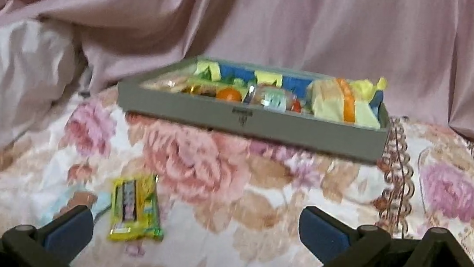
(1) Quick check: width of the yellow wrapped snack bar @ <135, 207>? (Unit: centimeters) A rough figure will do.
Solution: About 5 centimeters.
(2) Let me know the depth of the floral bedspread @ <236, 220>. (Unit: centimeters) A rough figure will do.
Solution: About 33 centimeters.
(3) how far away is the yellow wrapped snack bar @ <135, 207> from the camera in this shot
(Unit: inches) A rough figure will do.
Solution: About 13 inches.
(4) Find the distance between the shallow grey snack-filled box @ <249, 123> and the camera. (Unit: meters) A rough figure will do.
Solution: About 0.36 meters.
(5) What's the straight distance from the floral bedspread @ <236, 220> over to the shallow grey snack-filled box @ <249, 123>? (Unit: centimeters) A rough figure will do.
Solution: About 11 centimeters.
